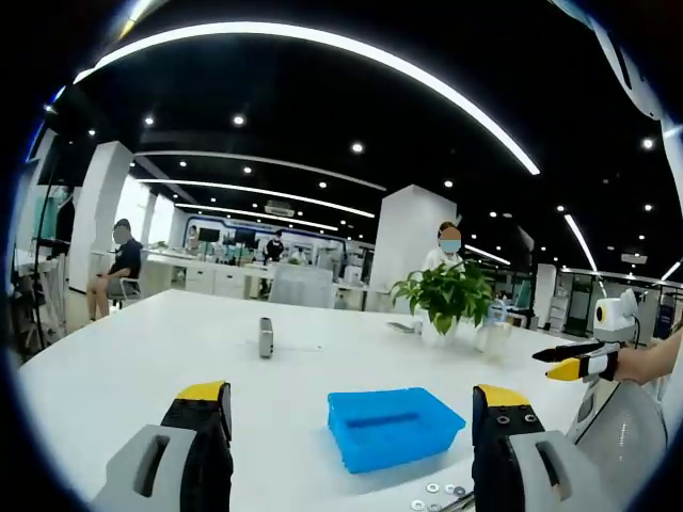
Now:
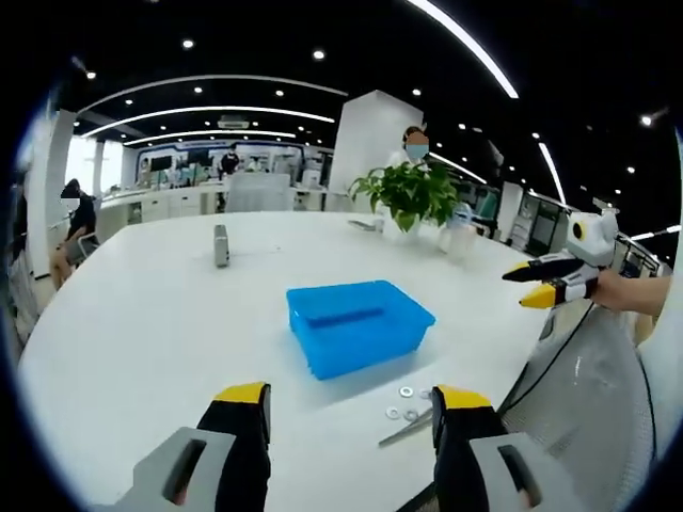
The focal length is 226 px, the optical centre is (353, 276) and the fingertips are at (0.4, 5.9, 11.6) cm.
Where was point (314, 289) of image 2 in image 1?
[354, 394]
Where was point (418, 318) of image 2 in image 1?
[450, 422]
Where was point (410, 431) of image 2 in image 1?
out of view
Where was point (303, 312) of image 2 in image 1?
[343, 413]
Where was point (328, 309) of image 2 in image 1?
[366, 412]
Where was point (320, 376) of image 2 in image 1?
[353, 470]
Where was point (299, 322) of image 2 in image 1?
[337, 422]
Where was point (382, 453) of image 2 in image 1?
out of view
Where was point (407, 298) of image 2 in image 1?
[440, 404]
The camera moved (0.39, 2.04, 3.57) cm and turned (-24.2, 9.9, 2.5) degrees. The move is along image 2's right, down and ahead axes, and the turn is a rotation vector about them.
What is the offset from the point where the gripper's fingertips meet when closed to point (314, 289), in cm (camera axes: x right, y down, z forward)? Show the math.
Match in image 1: (354, 394)
Lens distortion: small
Corrected for the turn = (354, 394) rotated by (24.2, -9.9, -2.5) degrees = (319, 291)
Parallax in x = 319 - 314 = 5 px, too small to triangulate
Estimated depth ≈ 30.2 cm
Right of the camera ≈ -5.4 cm
Down from the camera ≈ 1.7 cm
From the fingertips = (right, down, depth) - fingertips = (-5.4, 1.7, 30.2) - (0.4, 5.9, 11.6) = (-5.8, -4.2, 18.6) cm
Between the fingers? no
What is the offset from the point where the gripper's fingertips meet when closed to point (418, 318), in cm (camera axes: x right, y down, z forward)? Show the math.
Match in image 1: (450, 422)
Lens distortion: too large to triangulate
Estimated depth ≈ 30.4 cm
Right of the camera ≈ 9.1 cm
Down from the camera ≈ 5.8 cm
From the fingertips = (right, down, depth) - fingertips = (9.1, 5.8, 30.4) - (0.4, 5.9, 11.6) = (8.7, -0.1, 18.8) cm
Between the fingers? no
